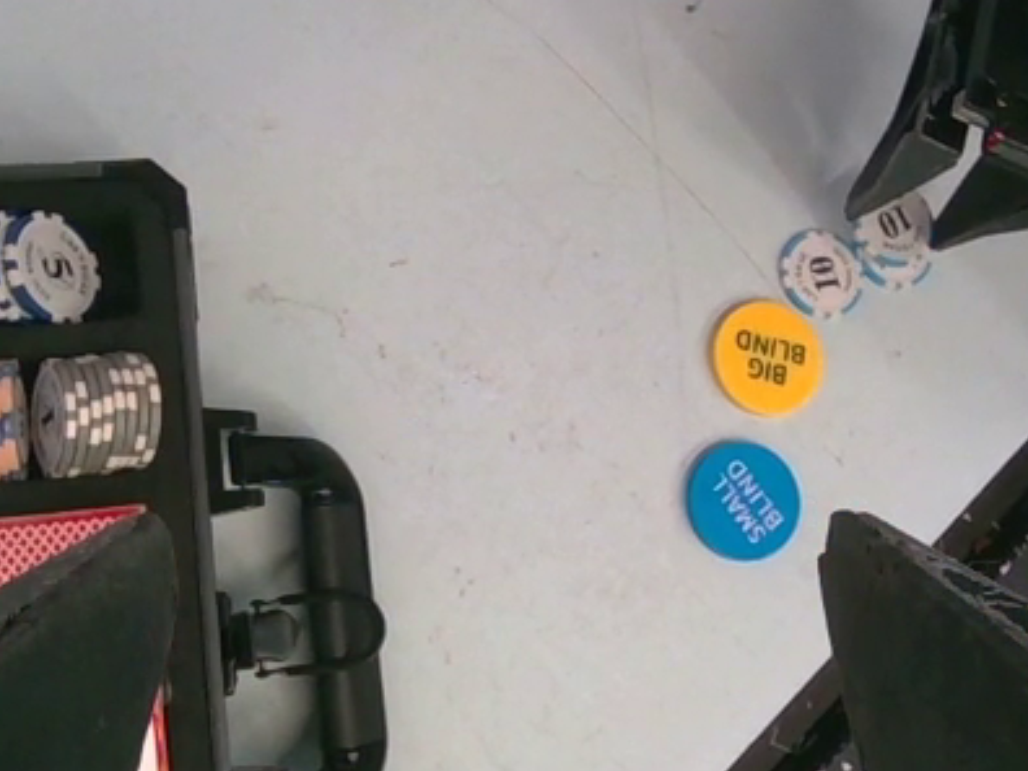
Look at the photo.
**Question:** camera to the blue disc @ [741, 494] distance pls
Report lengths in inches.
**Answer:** 18.4 in

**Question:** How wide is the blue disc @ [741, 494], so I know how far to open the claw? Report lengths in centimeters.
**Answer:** 5.1 cm

